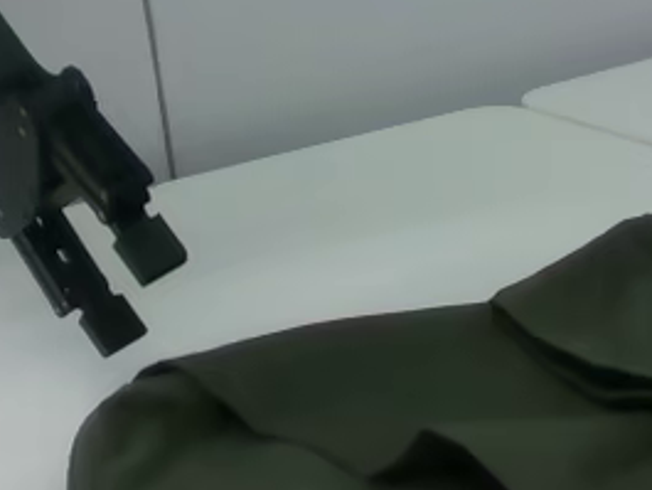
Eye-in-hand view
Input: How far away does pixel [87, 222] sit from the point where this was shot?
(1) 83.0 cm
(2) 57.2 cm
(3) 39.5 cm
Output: 1
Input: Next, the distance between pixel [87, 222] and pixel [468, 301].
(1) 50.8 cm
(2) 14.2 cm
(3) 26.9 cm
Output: 3
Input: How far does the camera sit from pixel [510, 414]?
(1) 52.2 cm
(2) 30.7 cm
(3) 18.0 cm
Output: 1
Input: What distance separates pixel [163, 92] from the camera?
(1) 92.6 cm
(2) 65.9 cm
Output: 1
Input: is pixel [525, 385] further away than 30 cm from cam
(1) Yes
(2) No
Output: 1
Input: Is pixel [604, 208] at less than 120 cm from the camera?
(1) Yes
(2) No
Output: 1
